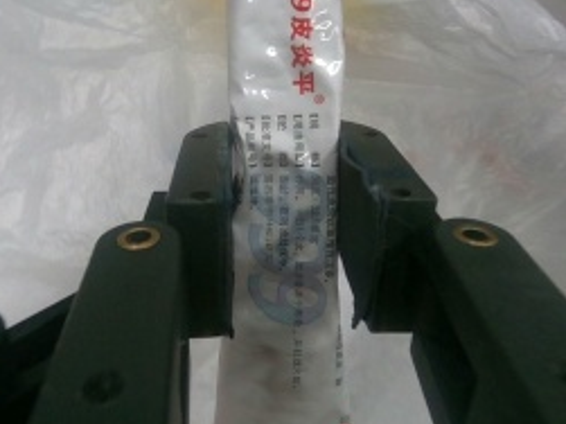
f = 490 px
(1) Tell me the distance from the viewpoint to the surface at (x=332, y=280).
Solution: Approximately 97 mm.
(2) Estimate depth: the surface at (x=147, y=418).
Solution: Approximately 46 mm.
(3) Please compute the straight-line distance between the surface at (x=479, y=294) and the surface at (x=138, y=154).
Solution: Approximately 168 mm.
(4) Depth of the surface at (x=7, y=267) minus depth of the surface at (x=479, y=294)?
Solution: Approximately 110 mm.
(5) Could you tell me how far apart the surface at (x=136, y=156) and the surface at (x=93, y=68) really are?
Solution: Approximately 55 mm.
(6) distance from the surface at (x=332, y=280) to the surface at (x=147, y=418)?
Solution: Approximately 55 mm.
